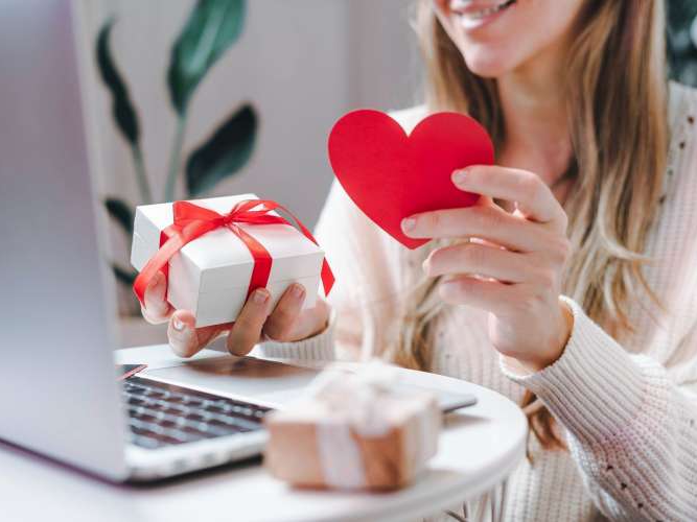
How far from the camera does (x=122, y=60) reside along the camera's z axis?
7.81 feet

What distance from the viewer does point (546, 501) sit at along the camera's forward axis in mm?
1084

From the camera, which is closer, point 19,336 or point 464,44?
point 19,336

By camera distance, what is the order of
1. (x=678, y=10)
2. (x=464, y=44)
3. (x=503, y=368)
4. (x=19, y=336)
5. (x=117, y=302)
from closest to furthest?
(x=19, y=336)
(x=503, y=368)
(x=464, y=44)
(x=678, y=10)
(x=117, y=302)

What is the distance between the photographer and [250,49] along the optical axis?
2546 millimetres

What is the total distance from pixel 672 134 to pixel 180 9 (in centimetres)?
165

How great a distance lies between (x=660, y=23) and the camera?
3.95ft

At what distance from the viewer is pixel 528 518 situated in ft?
3.57

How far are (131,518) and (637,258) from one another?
2.61ft

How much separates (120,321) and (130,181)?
404 millimetres

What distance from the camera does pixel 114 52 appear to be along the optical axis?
2362 mm

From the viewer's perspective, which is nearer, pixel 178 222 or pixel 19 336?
pixel 19 336

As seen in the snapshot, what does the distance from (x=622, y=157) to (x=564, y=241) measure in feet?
1.71

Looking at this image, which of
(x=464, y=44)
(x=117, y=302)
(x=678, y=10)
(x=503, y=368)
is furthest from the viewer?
(x=117, y=302)

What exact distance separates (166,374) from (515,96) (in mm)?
742

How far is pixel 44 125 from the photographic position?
510mm

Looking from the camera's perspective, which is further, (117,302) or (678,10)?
(117,302)

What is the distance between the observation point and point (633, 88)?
1194 mm

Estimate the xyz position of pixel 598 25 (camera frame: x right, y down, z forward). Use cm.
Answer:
(36, -34, 119)

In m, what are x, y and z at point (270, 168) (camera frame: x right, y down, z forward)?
(-0.25, -0.29, 2.62)

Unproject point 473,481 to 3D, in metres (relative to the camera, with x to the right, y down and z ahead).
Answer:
(0.08, 0.14, 0.52)

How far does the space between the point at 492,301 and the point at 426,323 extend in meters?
0.53

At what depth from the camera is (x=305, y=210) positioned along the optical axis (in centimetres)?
268
